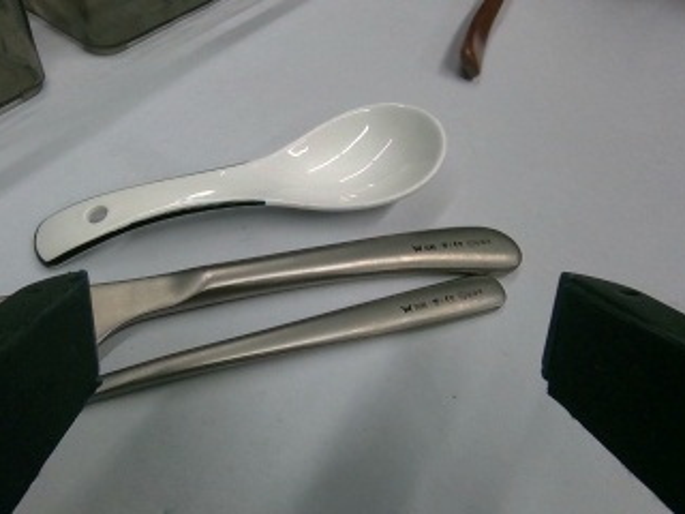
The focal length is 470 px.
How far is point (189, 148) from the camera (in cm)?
17.0
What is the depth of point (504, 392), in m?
0.131
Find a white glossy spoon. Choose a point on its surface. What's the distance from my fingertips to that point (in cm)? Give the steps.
Where the fingertips would meet: at (317, 287), depth: about 11.4 cm
White glossy spoon: at (367, 155), depth: about 16.3 cm
Ahead = object depth - fingertip depth = 16.3 - 11.4 = 4.9 cm
Right of the fingertips: about 2.1 cm
Down from the fingertips: about -4.3 cm
Distance = sqrt(ahead^2 + right^2 + down^2) = sqrt(4.9^2 + 2.1^2 + (-4.3)^2) = 6.8 cm
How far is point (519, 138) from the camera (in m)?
0.201
